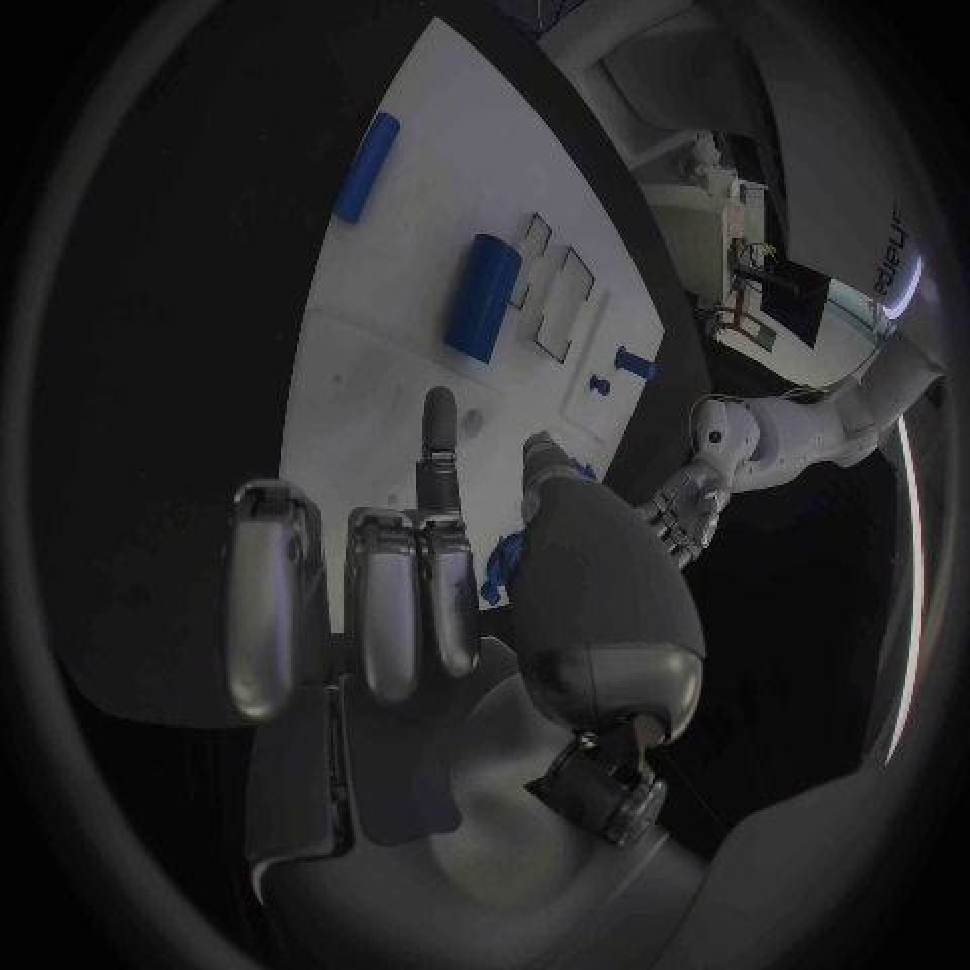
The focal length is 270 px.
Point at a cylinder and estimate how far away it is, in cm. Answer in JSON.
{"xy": [494, 267], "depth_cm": 13.8}
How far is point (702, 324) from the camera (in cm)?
112.5
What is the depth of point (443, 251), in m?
0.145
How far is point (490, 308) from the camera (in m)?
0.146
